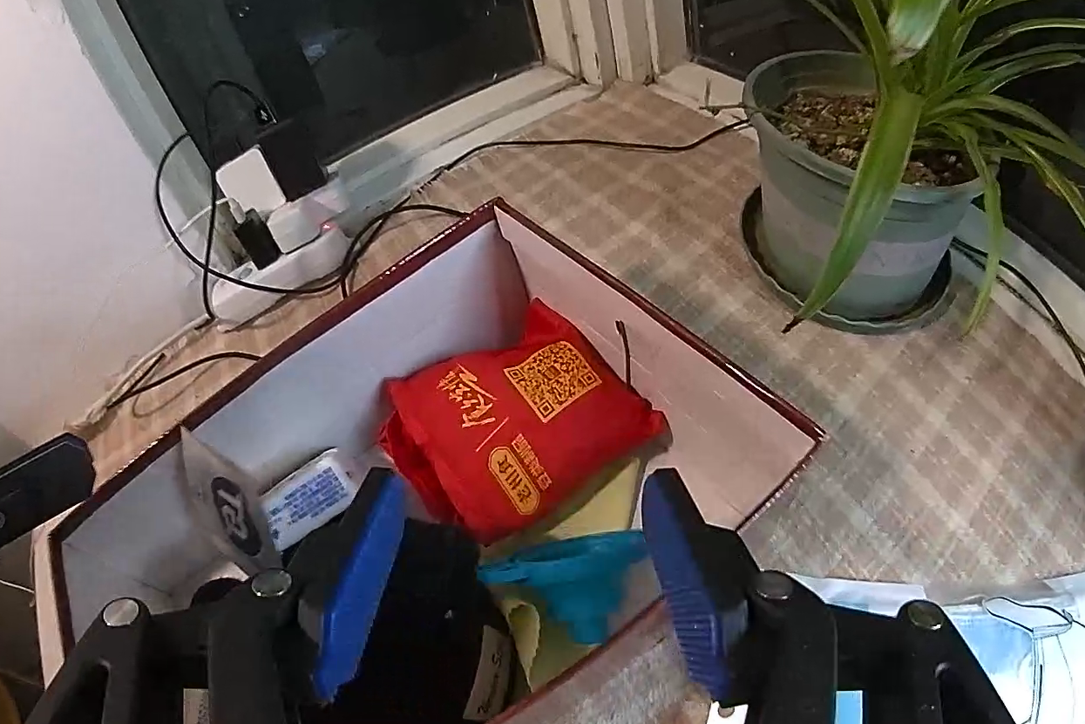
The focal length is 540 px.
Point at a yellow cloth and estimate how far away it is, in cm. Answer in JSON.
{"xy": [609, 502], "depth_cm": 25.2}
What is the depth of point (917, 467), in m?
0.221
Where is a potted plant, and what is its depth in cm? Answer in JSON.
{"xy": [857, 222], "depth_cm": 15.0}
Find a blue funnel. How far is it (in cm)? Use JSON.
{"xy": [581, 576], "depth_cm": 19.6}
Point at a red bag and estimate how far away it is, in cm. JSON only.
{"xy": [518, 426], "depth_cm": 23.9}
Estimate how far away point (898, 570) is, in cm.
19.4
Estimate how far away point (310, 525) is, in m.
0.232
